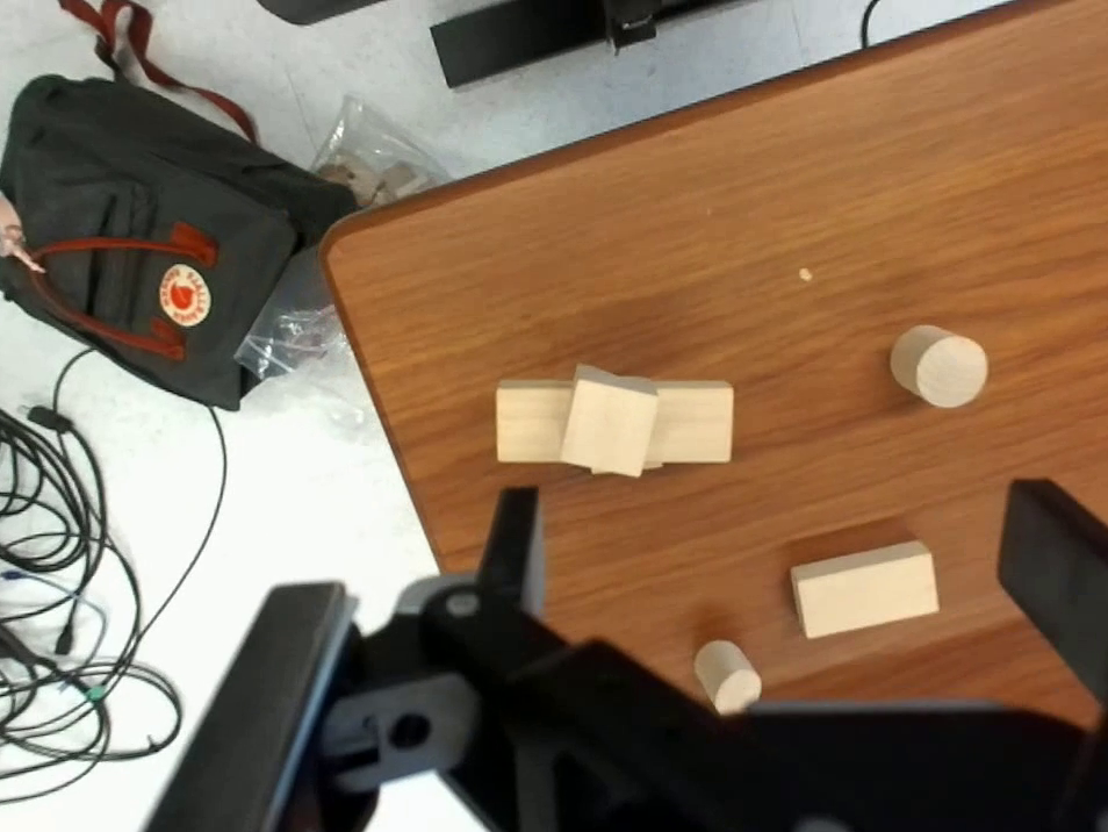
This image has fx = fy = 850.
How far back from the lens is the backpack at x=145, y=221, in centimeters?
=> 86.8 cm
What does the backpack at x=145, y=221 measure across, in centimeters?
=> 29.5 cm
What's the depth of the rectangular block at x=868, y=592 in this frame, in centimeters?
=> 38.3 cm
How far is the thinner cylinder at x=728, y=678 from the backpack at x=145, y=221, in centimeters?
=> 79.0 cm
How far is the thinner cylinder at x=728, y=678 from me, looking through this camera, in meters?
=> 0.387 m
